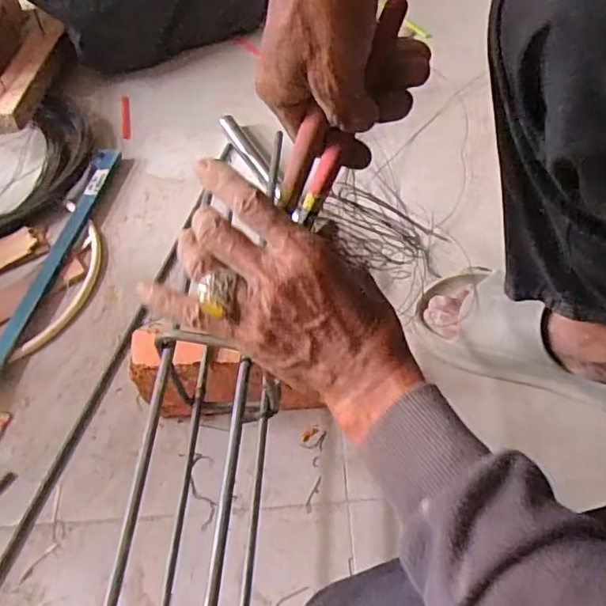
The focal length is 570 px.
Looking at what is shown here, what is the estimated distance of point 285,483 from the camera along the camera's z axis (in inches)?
21.49

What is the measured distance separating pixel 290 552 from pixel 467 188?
496 mm

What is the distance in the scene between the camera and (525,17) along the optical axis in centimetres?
23.0

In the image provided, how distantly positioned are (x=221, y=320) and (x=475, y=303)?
0.34 metres

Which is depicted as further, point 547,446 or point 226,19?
point 226,19

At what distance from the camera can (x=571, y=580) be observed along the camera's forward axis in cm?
22.6

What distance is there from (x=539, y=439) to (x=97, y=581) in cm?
43.6

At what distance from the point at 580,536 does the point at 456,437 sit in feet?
0.21

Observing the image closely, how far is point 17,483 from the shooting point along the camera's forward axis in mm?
563

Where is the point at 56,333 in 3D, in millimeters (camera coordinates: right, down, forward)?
(-288, 36, 664)

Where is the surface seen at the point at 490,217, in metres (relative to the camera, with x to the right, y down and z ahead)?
(0.238, -0.108, 0.718)

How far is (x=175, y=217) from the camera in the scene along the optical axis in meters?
0.75

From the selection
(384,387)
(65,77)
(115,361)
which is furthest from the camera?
(65,77)

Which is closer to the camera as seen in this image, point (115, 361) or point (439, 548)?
point (439, 548)

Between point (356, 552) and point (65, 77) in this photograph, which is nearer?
point (356, 552)

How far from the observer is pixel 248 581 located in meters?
0.50

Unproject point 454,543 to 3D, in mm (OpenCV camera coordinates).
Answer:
(66, 104, 246)

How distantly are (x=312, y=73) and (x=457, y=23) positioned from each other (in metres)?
0.79

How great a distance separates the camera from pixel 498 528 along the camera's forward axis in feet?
0.79

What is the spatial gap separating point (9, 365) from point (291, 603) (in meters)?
0.40

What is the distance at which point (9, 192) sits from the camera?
0.76m

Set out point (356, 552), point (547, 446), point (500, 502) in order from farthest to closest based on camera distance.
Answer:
point (547, 446) > point (356, 552) > point (500, 502)

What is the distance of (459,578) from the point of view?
0.24m
